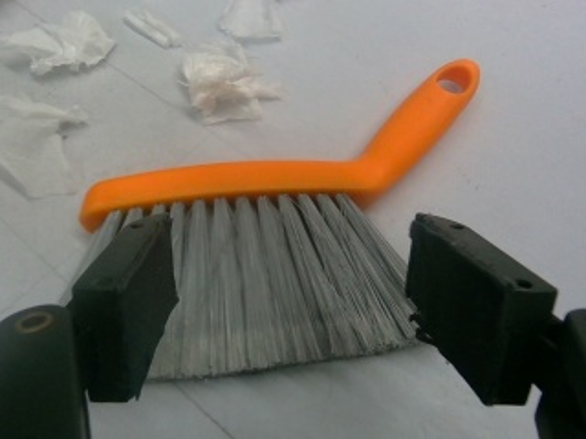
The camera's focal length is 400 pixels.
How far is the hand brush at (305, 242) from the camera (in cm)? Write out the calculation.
Actual size ≈ 7.6 cm
Endpoints: (278, 162), (345, 355)
Size in the image = √((345 - 278)² + (355 - 162)²) = 204 px
Depth = focal length · actual size / size in the image = 400 · 7.6 / 204 = 14.9 cm
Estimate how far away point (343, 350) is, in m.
0.133
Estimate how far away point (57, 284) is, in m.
0.151
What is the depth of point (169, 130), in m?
0.190
